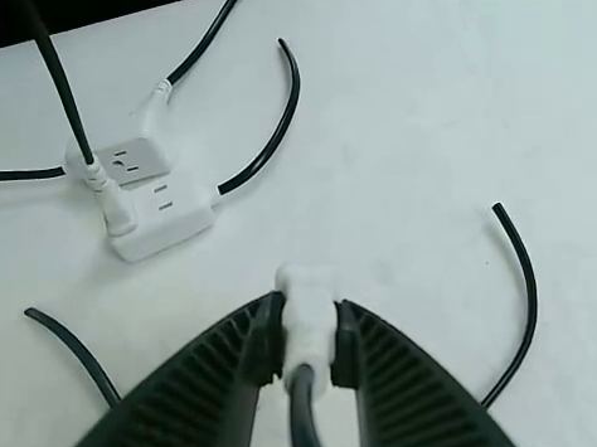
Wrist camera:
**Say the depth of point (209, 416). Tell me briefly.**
Depth: 9.3 centimeters.

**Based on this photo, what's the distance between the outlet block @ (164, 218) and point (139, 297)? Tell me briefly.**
About 4.0 centimeters apart.

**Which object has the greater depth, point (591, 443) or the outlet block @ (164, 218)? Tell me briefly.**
the outlet block @ (164, 218)

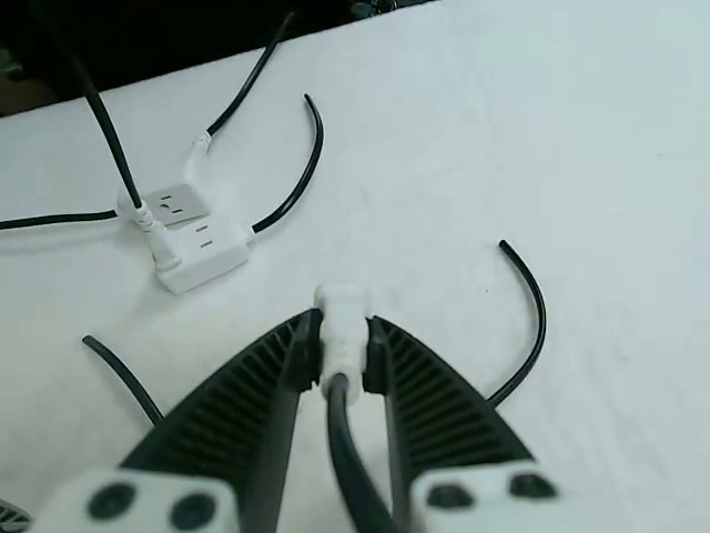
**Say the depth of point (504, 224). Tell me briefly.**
Depth: 26.3 centimeters.

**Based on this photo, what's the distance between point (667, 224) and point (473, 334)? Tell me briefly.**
About 11.0 centimeters apart.

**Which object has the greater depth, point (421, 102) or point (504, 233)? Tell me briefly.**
point (421, 102)

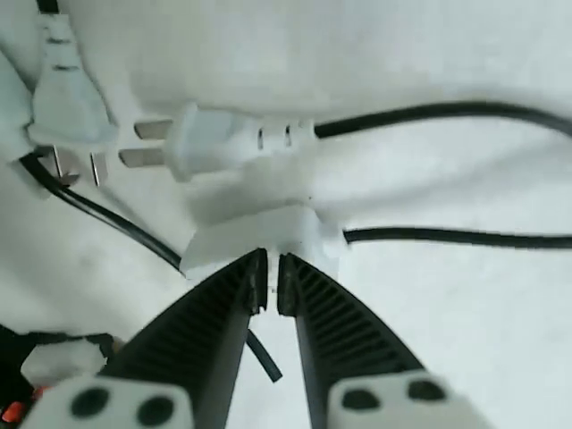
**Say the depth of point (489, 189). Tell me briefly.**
Depth: 12.1 centimeters.

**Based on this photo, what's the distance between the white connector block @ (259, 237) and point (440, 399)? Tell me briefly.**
About 7.5 centimeters apart.

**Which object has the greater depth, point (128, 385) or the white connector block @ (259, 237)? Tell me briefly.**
the white connector block @ (259, 237)

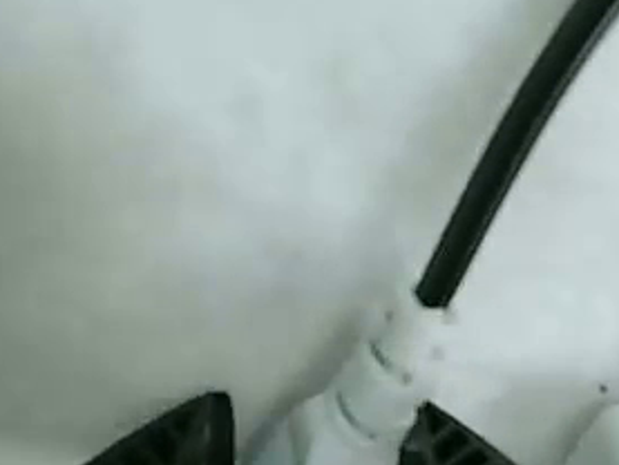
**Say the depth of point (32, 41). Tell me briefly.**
Depth: 9.2 centimeters.

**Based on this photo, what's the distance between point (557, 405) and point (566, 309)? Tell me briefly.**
About 1.5 centimeters apart.

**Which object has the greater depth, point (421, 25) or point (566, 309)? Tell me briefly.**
point (566, 309)

